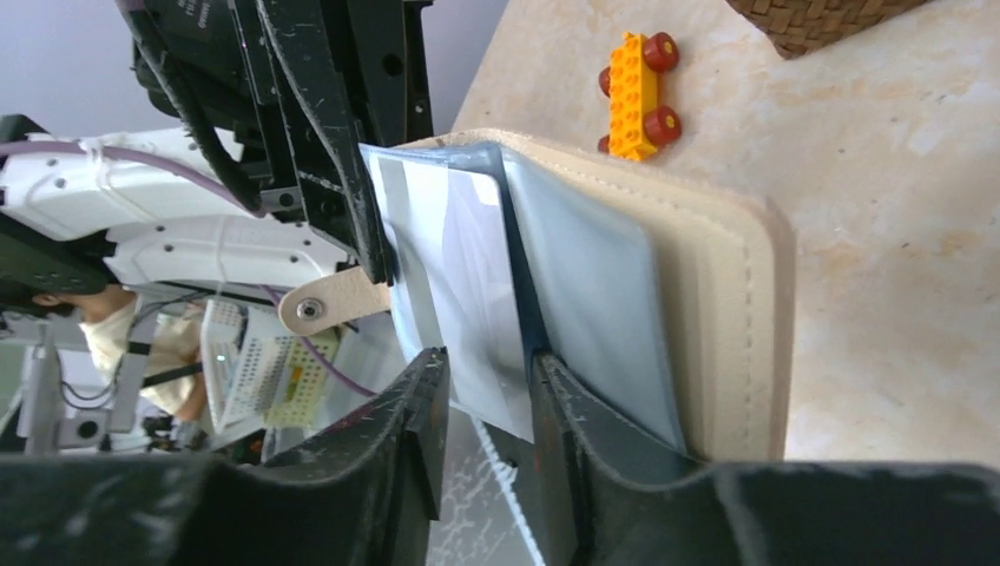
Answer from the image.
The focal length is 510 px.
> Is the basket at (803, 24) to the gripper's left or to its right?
The answer is right.
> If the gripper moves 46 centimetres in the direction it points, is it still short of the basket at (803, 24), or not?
no
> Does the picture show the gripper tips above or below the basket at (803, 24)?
In the picture, the gripper tips are below the basket at (803, 24).
